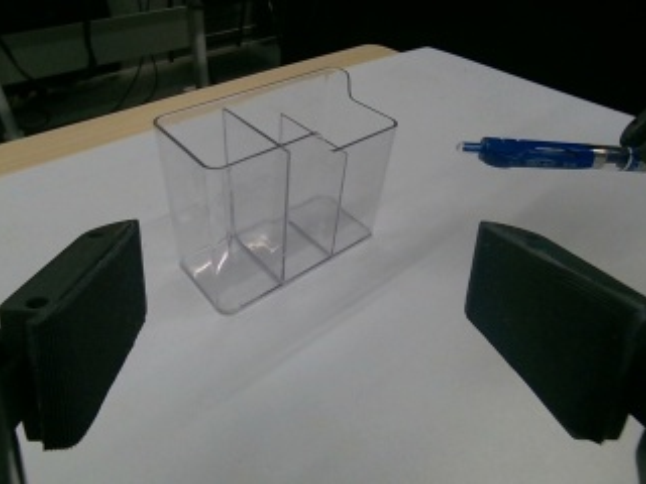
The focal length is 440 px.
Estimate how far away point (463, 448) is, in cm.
20.2
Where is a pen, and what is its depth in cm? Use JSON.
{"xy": [548, 154], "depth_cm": 21.0}
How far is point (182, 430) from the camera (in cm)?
20.5
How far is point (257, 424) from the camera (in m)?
0.208
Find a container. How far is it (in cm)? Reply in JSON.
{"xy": [275, 212], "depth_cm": 22.8}
